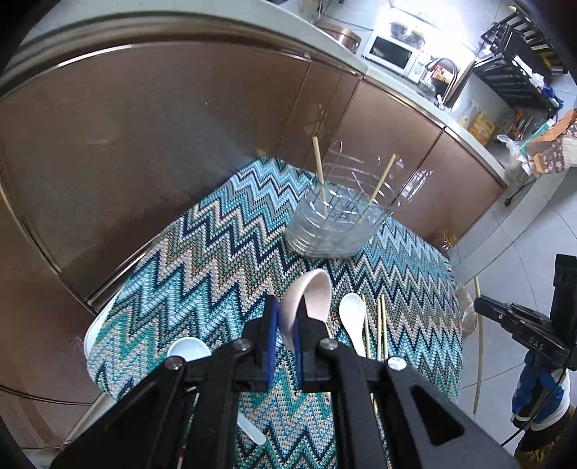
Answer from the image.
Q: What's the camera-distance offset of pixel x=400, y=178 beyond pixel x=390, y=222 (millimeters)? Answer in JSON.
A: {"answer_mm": 467}
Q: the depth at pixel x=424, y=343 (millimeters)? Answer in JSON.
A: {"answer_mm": 310}
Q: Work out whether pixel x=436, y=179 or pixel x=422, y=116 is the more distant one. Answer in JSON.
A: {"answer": "pixel x=436, y=179"}
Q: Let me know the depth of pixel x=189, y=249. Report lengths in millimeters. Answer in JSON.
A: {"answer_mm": 297}
